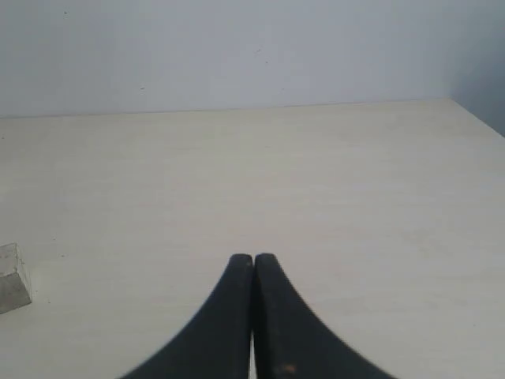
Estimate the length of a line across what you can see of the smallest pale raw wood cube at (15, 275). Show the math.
True size ≈ 5.3 cm
Opposite edges: (15, 244), (15, 308)
Size in pixels = 308 − 244 = 64 px
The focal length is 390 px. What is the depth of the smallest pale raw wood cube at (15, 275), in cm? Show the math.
Distance = focal length × true size ÷ size in pixels = 390 × 5.3 ÷ 64 = 32.3 cm
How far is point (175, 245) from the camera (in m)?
0.393
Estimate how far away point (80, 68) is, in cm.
63.0
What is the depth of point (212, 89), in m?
0.666
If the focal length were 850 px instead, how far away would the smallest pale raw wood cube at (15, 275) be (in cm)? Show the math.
Distance = focal length × true size ÷ size in pixels = 850 × 5.3 ÷ 64 = 70.4 cm
